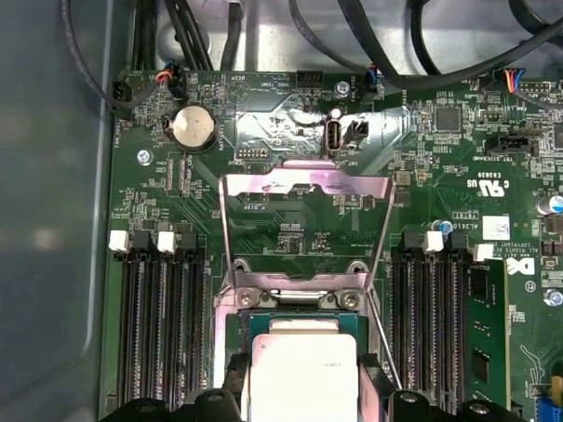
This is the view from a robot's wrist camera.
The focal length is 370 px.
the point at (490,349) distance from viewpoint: 14.9 centimetres
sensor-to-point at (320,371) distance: 14.7 centimetres
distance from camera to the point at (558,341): 17.2 centimetres
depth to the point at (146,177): 17.8 centimetres
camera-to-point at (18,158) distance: 12.0 centimetres
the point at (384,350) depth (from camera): 17.0 centimetres
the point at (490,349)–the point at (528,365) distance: 4.2 centimetres
